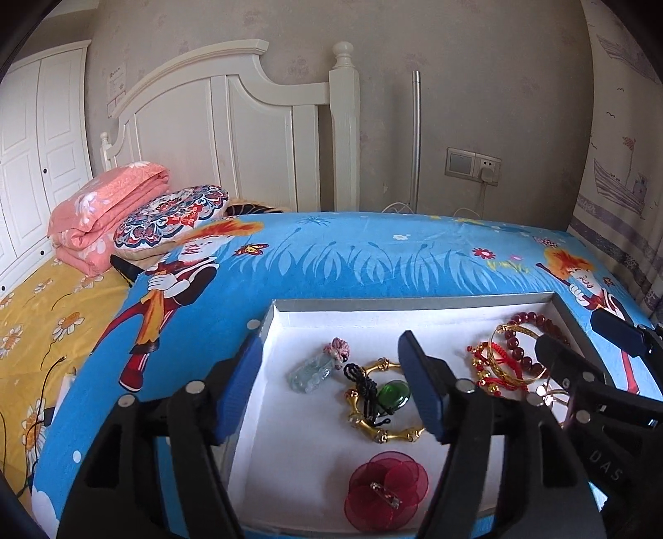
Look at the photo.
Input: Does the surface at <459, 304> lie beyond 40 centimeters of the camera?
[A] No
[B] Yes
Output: [A] No
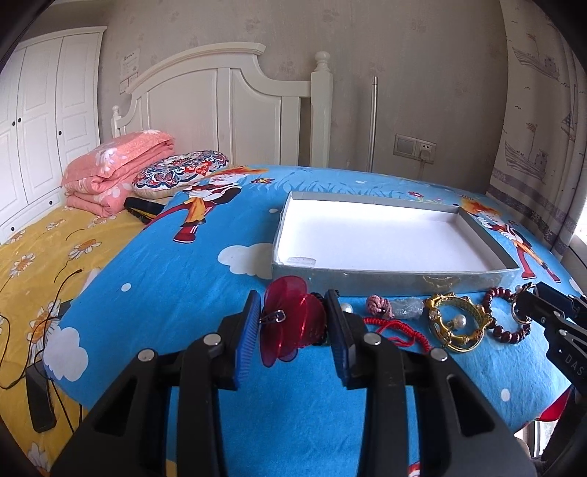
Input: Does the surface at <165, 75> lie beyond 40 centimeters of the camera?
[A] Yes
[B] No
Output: [A] Yes
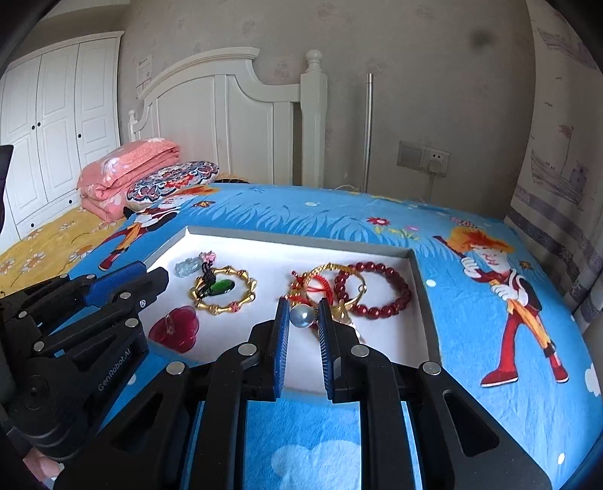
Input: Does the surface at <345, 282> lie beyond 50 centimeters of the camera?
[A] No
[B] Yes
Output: [A] No
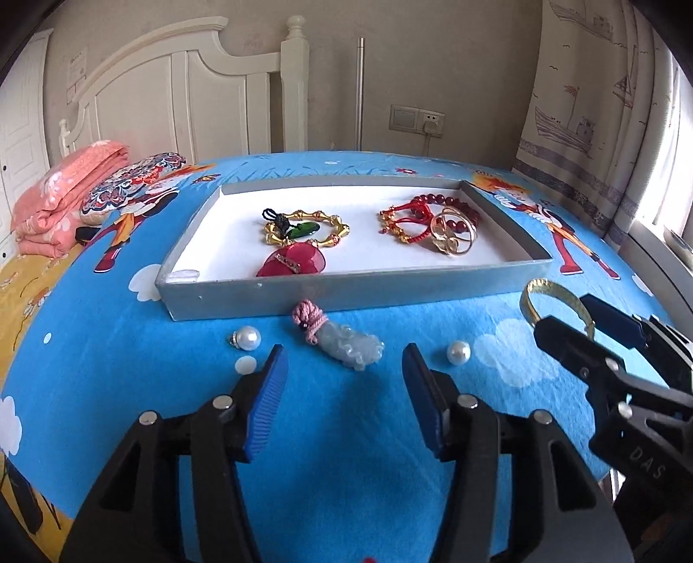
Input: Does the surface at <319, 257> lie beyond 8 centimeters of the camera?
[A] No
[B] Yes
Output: [B] Yes
